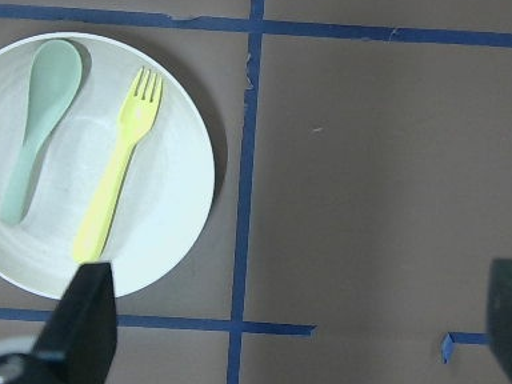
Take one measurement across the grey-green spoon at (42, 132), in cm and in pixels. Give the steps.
Physical span ≈ 13.7 cm
Edges: (24, 215), (63, 40)
Span in pixels = √((63 - 24)² + (215 - 40)²) = 179 px
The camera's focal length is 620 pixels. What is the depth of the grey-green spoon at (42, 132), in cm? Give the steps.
Depth = focal length · physical span / span in pixels = 620 · 13.7 / 179 = 47.5 cm
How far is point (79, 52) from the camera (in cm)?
44.4
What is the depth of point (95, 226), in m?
0.469
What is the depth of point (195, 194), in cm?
46.6
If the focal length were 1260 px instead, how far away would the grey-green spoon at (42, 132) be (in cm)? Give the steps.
Depth = focal length · physical span / span in pixels = 1260 · 13.7 / 179 = 96.4 cm
